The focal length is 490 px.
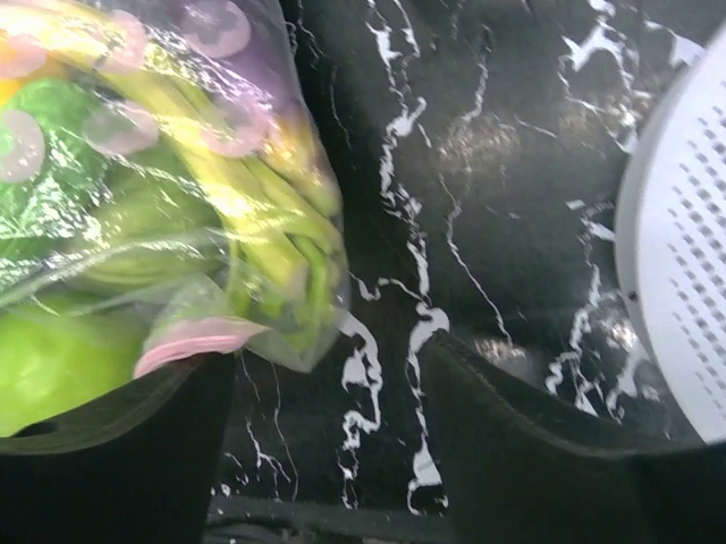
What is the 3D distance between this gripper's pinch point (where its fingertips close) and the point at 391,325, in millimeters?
108

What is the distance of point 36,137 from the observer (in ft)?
0.529

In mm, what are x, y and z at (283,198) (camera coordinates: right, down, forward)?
(-28, -25, 170)

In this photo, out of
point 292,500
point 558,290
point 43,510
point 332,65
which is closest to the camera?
point 43,510

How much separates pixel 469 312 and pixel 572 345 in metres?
0.047

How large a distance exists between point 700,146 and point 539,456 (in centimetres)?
11.7

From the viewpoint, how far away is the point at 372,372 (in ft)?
0.854

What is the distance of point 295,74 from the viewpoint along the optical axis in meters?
0.194

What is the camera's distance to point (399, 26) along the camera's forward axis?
23.5cm

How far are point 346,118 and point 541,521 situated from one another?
21.5cm

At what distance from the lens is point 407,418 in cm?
25.6

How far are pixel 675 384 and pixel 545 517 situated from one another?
107mm

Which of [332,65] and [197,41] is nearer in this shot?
[197,41]

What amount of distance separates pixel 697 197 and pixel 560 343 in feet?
0.320

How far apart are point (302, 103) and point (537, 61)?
105 mm

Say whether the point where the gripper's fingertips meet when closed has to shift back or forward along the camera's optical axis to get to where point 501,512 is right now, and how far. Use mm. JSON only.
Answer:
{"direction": "back", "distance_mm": 62}

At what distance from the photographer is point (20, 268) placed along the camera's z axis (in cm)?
15.8

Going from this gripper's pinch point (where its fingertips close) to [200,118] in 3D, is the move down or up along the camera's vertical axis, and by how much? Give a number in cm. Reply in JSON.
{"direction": "up", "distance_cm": 7.5}

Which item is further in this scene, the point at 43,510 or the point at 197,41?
the point at 197,41

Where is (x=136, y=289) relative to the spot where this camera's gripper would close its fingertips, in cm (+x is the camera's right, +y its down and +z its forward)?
(-6.6, -1.5, 1.4)

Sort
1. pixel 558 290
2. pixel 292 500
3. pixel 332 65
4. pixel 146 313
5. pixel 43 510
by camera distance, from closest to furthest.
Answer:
pixel 43 510
pixel 146 313
pixel 558 290
pixel 332 65
pixel 292 500

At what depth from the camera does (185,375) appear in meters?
0.104

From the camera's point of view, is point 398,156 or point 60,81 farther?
point 398,156

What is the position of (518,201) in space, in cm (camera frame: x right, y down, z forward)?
(7.0, -3.2, 22.5)

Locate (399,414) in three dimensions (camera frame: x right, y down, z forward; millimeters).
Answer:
(19, 74, 257)

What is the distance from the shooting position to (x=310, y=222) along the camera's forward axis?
17.1cm

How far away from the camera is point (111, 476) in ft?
0.224
